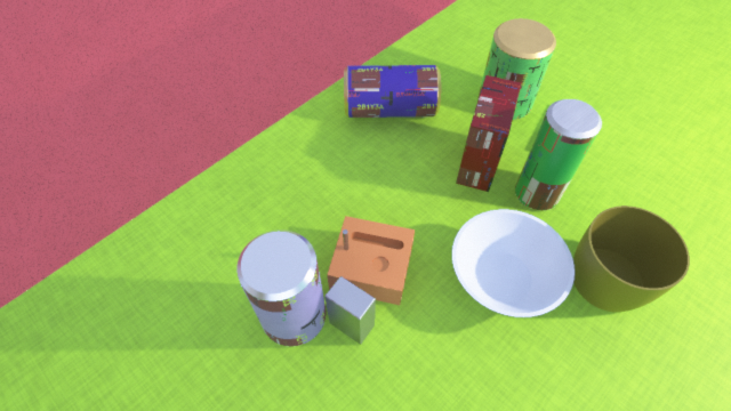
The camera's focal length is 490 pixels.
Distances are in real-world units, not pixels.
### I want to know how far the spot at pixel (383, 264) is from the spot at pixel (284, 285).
14 centimetres

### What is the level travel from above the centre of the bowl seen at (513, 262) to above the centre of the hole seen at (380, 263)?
13 centimetres

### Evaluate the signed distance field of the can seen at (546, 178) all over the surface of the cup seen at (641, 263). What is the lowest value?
5 centimetres

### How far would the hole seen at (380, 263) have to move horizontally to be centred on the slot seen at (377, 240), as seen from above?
3 centimetres

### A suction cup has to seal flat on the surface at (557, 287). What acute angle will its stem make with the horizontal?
32°

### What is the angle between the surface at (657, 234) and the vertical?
2°

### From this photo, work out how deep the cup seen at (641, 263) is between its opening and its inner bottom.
7 centimetres

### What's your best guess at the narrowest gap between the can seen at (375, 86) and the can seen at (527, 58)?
6 centimetres

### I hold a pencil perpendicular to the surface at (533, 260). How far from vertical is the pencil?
51°

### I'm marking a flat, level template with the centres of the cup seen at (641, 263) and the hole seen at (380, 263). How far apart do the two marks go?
25 centimetres

